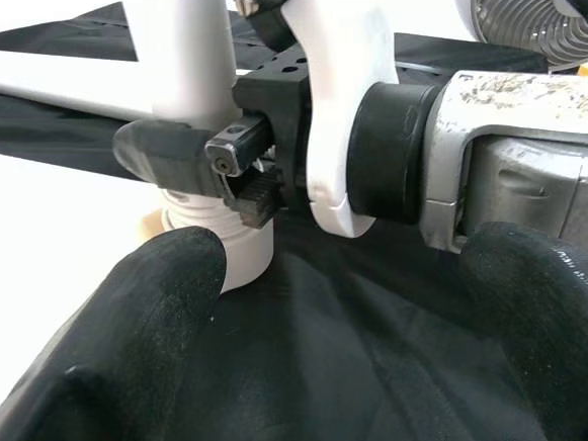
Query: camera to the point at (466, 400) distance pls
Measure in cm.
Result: 14.6 centimetres.
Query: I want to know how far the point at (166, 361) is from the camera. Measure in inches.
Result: 2.7 inches.
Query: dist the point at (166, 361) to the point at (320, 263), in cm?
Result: 13.3 centimetres.
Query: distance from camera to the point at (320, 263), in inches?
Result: 7.8 inches.
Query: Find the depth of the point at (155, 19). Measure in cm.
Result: 13.0 centimetres.
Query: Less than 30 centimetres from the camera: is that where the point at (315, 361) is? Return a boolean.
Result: True
